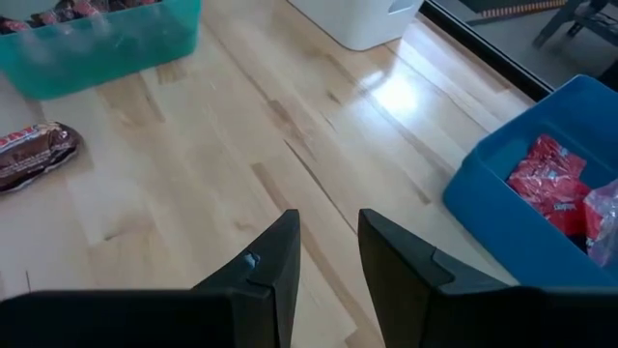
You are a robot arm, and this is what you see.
- measured fingertip distance to the blue bin located at <541, 222> (mm): 192
- tip-to-green bin located at <97, 43> offset (mm; positive means left and up and forward): (190, 65, 191)
- TCP to the brown bar located at <35, 154> along tool axis (mm): 114
- end effector lateral offset to the brown bar located at <35, 154> (mm; count left as positive): 203
